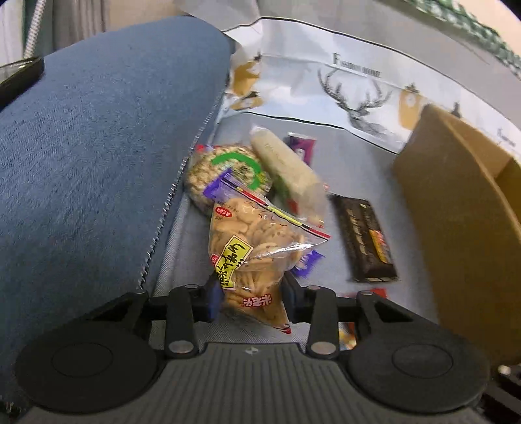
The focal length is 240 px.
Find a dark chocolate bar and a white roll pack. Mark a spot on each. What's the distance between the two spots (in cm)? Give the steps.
Dark chocolate bar: at (366, 240), depth ≈ 22.8 cm
White roll pack: at (290, 173), depth ≈ 22.0 cm
Offset across the image ≈ 10.3 cm
Depth offset = 22.8 − 22.0 = 0.8 cm
Distance = √(offset across the image² + depth offset²) = √(10.3² + 0.8²) = 10.3 cm
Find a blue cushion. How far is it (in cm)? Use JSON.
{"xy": [98, 147], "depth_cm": 9.8}
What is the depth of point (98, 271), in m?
0.10
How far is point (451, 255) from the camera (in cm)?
19.8
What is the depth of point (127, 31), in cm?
17.1
